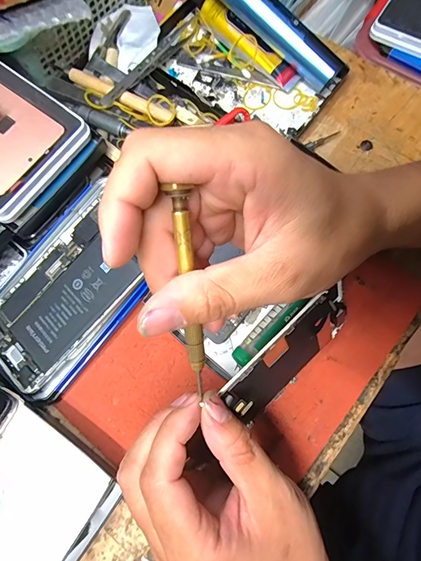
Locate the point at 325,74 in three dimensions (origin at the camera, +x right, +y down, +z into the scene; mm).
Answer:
(102, -184, 318)

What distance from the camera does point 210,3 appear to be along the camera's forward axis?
0.335m

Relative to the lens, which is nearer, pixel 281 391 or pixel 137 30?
pixel 281 391

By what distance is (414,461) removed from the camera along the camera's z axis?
0.391 m

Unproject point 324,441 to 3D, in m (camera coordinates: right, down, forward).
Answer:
(0.082, 0.116, 0.257)

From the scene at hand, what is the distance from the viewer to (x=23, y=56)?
31.1 centimetres

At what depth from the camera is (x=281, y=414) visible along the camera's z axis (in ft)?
0.864

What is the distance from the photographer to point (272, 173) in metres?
0.134

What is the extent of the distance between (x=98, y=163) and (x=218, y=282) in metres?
0.240

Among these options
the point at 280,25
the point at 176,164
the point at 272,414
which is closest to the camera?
the point at 176,164

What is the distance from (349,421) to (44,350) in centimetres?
23.4

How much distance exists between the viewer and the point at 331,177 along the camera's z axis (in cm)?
15.1

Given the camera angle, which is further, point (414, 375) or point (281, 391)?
point (414, 375)

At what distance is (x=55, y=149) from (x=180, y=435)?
22.6cm

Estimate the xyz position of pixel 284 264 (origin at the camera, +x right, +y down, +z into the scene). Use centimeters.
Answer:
(3.0, -0.7, 14.6)

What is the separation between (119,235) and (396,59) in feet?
1.289

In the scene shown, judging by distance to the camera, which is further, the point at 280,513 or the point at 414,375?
the point at 414,375

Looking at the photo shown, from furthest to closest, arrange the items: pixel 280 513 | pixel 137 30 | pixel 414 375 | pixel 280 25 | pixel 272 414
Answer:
pixel 414 375 → pixel 137 30 → pixel 280 25 → pixel 272 414 → pixel 280 513

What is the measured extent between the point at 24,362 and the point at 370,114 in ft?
1.210

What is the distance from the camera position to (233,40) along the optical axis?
13.22 inches

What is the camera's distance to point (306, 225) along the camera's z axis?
145 mm

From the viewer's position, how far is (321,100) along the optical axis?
333mm
